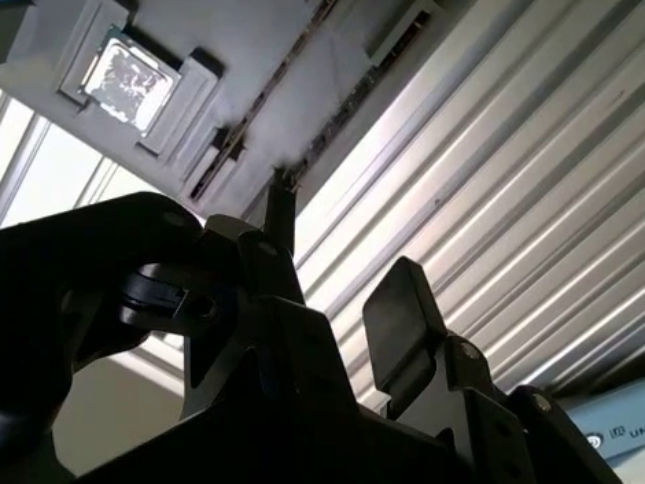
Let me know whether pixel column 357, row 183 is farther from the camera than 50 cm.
no
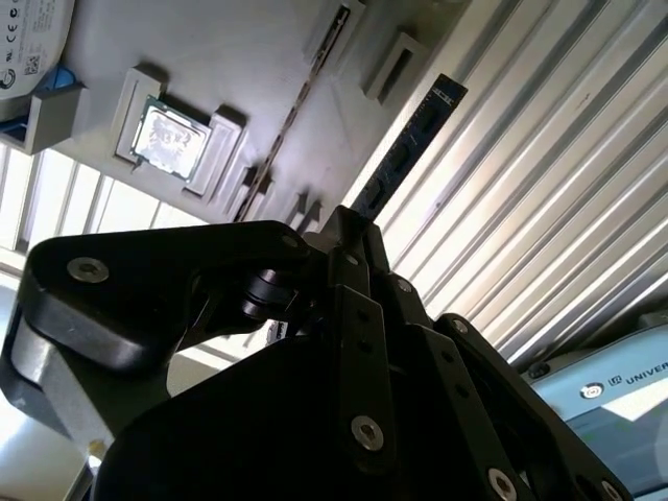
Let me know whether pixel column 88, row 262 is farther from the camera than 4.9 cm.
yes
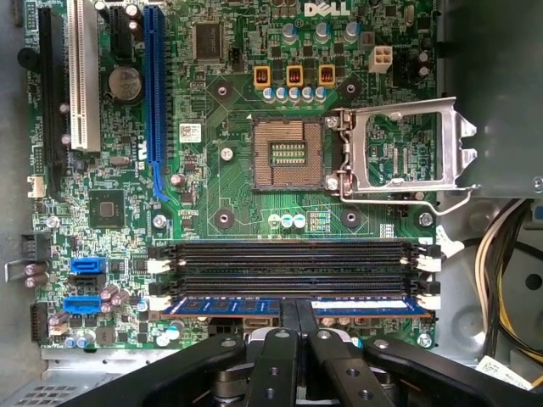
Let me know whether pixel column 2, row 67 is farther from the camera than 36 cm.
no
